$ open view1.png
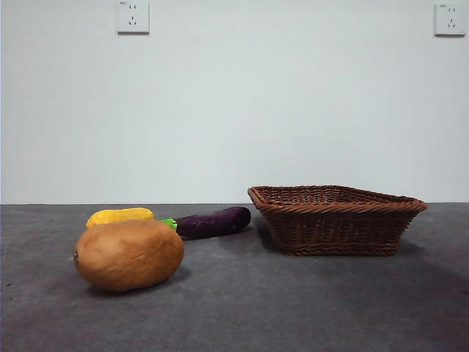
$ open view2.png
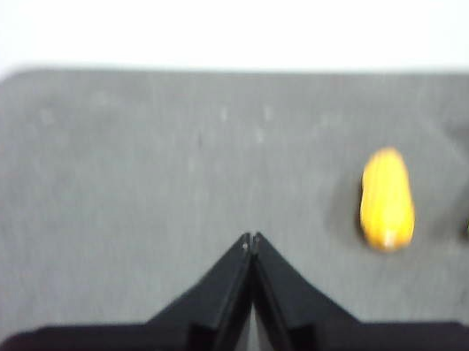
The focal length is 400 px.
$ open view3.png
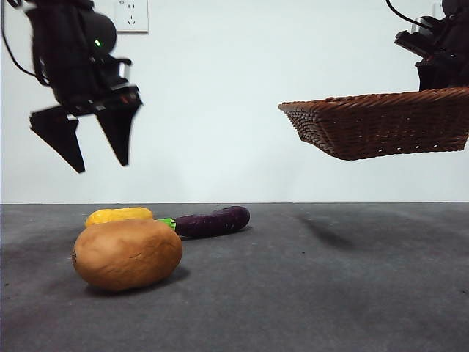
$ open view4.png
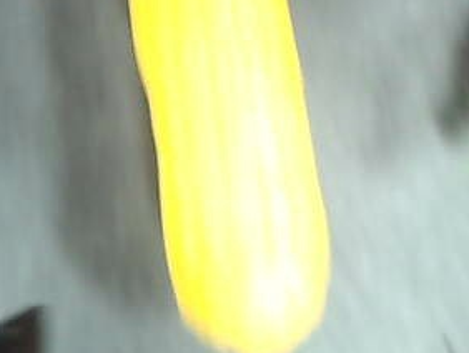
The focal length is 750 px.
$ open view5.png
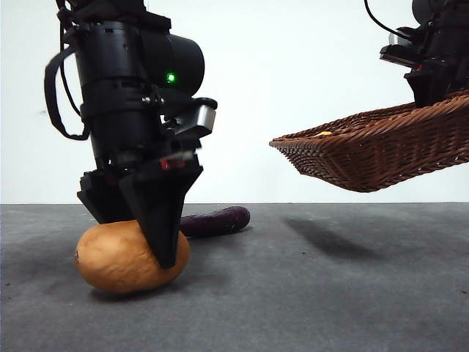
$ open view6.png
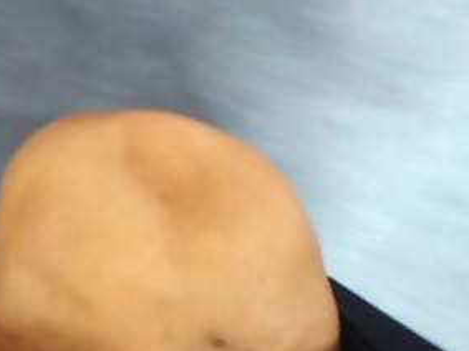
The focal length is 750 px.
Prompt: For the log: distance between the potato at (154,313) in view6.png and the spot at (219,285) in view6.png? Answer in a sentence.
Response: That's roughly 0.9 centimeters.

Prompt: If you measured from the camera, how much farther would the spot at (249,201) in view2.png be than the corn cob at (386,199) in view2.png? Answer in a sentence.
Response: It's 5.7 centimeters farther away.

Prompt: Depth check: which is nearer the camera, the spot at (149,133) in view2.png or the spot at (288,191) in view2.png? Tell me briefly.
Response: Going with the spot at (288,191) in view2.png.

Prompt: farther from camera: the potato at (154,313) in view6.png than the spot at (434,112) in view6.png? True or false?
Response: false

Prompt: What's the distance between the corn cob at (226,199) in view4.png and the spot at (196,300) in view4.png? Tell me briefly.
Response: 2.8 centimeters or so.

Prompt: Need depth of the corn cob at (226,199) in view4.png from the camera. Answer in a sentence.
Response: The camera is 18.6 centimeters from the corn cob at (226,199) in view4.png.

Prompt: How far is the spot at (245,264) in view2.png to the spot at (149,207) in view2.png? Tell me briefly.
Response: Around 29.2 centimeters, point to point.

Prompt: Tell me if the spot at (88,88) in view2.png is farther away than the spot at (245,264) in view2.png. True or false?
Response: true

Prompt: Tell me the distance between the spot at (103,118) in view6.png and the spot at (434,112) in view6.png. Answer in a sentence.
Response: It's about 7.5 centimeters.

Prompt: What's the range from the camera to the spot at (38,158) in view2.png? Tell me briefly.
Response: About 46.5 centimeters.

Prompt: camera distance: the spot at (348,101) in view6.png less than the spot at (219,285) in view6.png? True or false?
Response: false

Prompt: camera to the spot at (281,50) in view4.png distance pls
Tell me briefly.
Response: About 19.2 centimeters.

